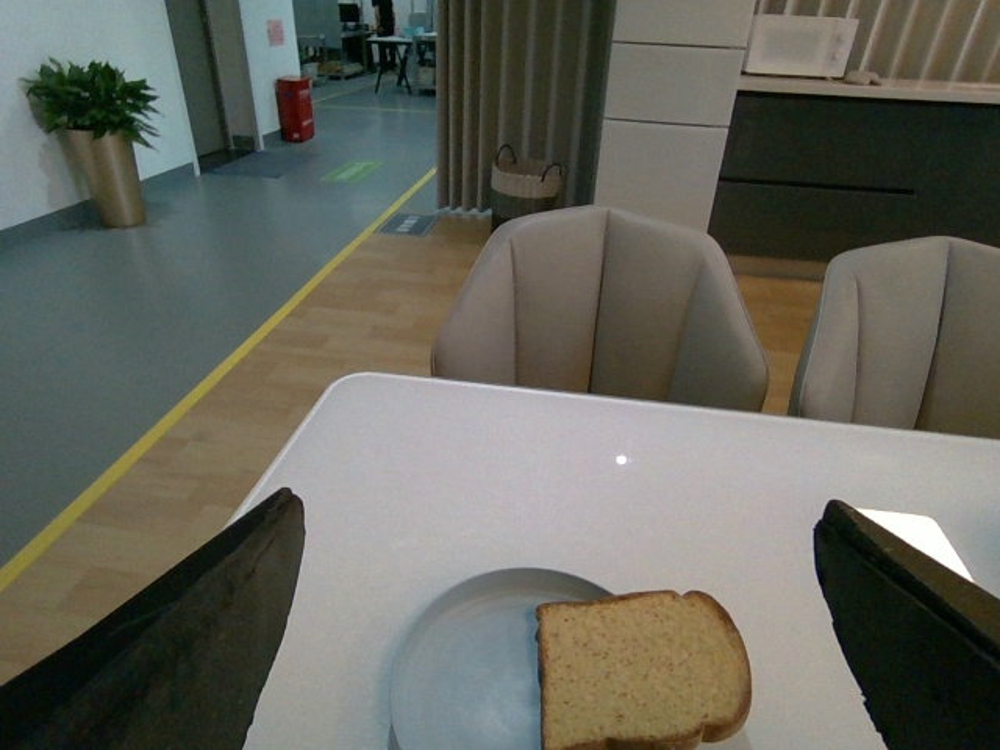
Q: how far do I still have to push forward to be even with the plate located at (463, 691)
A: 8 inches.
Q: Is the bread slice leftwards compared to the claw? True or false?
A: False.
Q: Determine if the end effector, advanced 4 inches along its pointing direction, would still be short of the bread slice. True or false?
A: True.
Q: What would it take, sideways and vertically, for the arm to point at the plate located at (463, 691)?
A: 1 inch to the left, 13 inches down.
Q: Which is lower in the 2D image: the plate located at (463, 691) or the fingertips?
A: In the 2D image, the plate located at (463, 691) appears lower than the fingertips.
